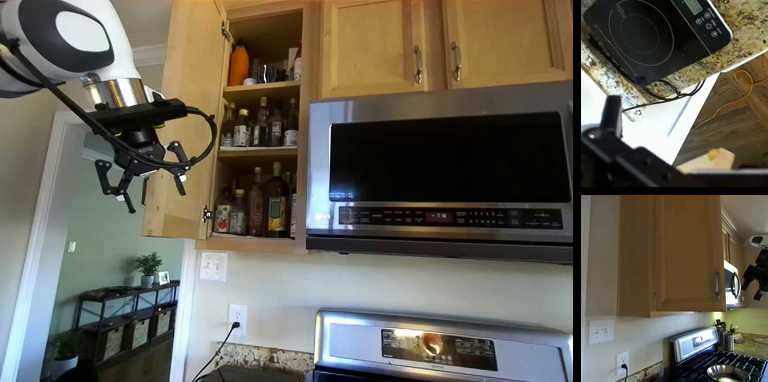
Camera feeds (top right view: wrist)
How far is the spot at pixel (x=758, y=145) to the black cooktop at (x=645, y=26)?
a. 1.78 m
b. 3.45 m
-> a
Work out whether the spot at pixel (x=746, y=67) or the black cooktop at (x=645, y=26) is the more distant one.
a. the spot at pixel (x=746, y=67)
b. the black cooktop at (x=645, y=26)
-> a
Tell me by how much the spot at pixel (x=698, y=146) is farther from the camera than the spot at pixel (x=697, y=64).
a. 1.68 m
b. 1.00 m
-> a
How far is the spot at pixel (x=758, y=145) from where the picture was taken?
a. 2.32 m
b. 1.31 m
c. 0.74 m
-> a
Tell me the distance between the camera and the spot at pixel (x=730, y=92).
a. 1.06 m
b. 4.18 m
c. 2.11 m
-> c
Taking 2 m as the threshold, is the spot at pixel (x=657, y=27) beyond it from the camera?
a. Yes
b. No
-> b
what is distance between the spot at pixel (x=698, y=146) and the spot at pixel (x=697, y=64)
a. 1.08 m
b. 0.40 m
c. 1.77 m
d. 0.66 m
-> c
